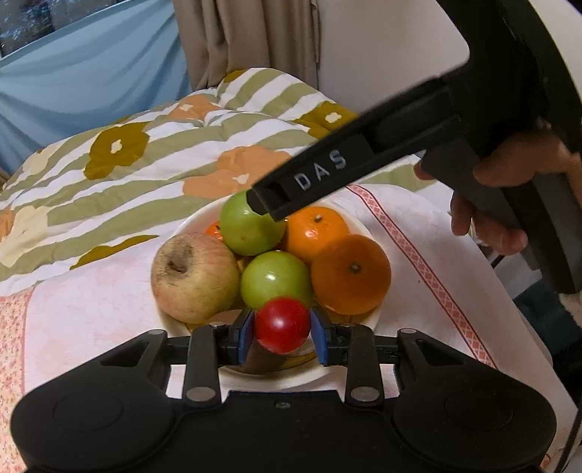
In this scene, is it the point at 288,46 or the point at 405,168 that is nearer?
the point at 405,168

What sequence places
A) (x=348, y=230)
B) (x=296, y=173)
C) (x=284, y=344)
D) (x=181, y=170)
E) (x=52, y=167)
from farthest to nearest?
(x=52, y=167)
(x=181, y=170)
(x=348, y=230)
(x=284, y=344)
(x=296, y=173)

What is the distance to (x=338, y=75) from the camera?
1.143 meters

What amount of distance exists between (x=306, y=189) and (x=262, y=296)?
0.110 m

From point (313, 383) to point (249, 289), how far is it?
9.1cm

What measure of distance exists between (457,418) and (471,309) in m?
0.237

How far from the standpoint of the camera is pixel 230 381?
0.554 feet

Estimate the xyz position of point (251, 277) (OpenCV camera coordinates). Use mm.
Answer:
(-30, 31, 206)

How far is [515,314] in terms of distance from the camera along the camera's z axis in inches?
7.17

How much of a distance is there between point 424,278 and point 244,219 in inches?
7.33

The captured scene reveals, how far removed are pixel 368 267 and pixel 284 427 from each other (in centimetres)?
14.6

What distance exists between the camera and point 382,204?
1.073 feet

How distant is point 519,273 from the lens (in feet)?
2.091

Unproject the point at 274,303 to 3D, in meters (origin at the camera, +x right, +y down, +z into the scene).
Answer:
(-0.009, 0.036, 0.146)

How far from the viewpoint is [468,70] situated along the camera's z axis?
0.067m

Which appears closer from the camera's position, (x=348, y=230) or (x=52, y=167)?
(x=348, y=230)

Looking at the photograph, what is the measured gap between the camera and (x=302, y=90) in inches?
36.44

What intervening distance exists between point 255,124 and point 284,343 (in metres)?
0.743

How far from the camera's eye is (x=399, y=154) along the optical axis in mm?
87

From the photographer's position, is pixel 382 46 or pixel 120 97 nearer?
pixel 382 46

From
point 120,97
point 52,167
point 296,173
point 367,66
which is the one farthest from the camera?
point 120,97

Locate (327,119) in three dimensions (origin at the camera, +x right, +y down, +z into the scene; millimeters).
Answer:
(115, -373, 826)

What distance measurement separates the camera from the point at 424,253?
0.916ft
